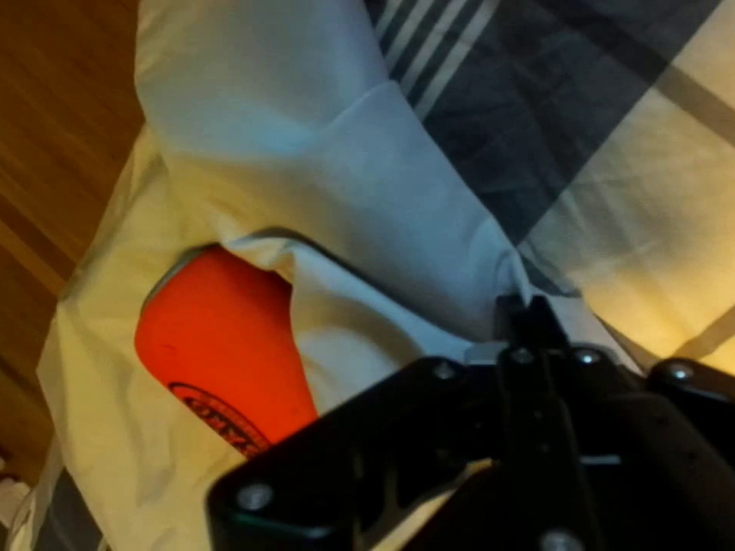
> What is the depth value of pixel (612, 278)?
About 20.4cm from the camera.
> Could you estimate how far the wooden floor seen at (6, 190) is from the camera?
About 141.4cm.
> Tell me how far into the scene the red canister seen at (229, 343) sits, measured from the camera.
The depth is 23.4cm.
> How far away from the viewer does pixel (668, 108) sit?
Pixel (668, 108) sits about 17.8cm away.
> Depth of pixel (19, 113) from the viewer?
Approximately 130.5cm.
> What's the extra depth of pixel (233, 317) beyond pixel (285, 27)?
3.8cm, approximately.
